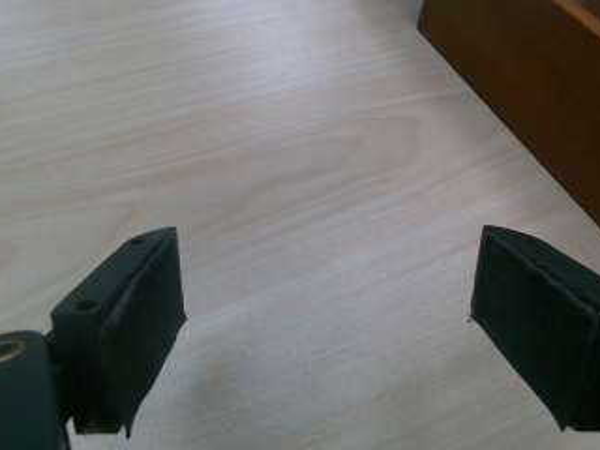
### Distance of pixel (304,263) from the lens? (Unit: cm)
14.3 cm

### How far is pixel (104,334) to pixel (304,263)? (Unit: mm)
87 mm

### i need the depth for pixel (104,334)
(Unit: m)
0.063 m

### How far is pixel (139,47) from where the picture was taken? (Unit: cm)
20.2 cm

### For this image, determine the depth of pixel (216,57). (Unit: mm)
201 mm

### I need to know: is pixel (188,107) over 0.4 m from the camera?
no

